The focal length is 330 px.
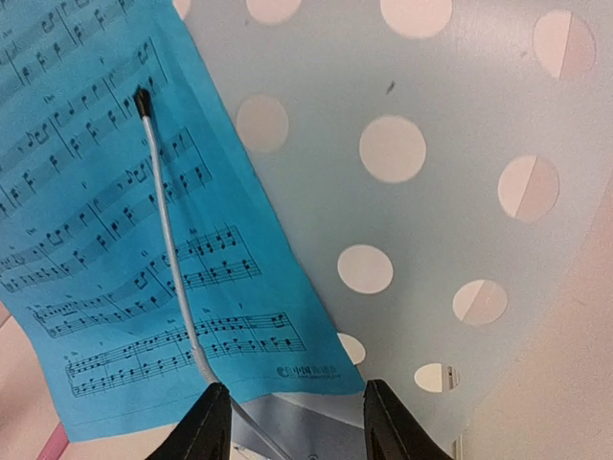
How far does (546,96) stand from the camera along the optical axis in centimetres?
6.9

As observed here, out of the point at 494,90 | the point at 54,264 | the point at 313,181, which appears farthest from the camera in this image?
the point at 54,264

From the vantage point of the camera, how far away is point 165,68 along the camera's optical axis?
0.362 feet

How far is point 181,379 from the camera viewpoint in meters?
0.17

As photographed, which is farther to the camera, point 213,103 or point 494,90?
point 213,103

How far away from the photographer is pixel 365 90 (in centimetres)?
9.0

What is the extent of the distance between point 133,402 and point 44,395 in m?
0.62

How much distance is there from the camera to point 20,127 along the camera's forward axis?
0.358 feet

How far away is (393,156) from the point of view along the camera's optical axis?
0.314 ft

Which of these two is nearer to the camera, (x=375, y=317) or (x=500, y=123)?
(x=500, y=123)

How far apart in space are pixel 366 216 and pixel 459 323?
5.6cm

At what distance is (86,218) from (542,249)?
0.19m

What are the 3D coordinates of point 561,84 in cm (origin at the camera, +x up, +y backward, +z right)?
(4.0, -6.5, 7.3)

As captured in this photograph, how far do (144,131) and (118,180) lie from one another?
2.7cm

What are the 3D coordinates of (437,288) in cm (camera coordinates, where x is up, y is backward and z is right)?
(-2.1, -11.0, 4.9)

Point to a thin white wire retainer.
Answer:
(168, 241)

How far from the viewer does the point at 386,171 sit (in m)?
0.10

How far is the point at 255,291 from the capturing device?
0.14 meters
